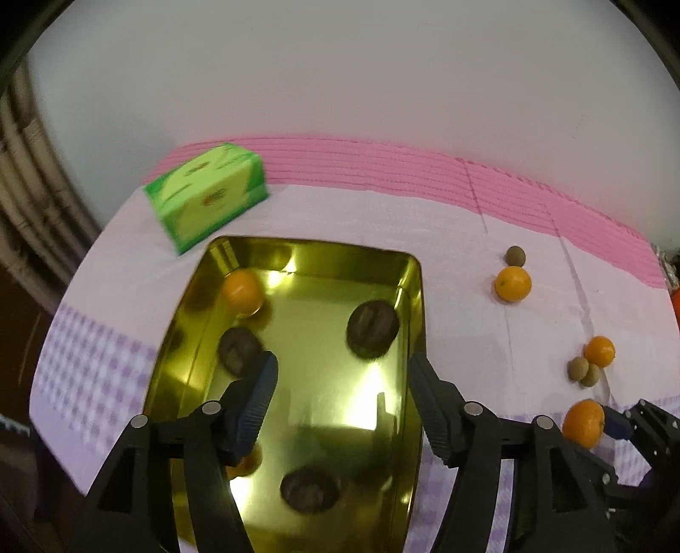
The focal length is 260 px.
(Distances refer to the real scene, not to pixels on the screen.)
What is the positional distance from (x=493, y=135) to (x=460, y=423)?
0.45 meters

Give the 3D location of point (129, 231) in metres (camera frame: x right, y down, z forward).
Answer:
(-0.308, -0.083, 0.282)

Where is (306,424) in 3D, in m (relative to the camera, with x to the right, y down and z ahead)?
(-0.025, 0.099, 0.170)

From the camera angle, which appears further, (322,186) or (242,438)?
(322,186)

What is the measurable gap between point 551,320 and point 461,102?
1.096ft

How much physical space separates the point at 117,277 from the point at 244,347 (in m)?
0.23

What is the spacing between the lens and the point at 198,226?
0.25 metres

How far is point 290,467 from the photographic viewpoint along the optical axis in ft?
0.50

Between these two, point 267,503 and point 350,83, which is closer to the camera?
point 267,503

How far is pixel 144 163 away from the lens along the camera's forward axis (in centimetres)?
46.6

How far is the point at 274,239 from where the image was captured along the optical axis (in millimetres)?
202

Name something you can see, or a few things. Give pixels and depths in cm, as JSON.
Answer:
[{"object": "gold-lined toffee tin", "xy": [419, 298], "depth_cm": 17.6}]

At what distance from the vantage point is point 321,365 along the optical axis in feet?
0.64

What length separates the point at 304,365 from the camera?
19.5 centimetres

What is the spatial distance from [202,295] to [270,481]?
15.5cm

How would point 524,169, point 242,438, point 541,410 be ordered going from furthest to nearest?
point 524,169
point 541,410
point 242,438

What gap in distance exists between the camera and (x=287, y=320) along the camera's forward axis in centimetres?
21.6

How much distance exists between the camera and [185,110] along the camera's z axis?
0.36 meters
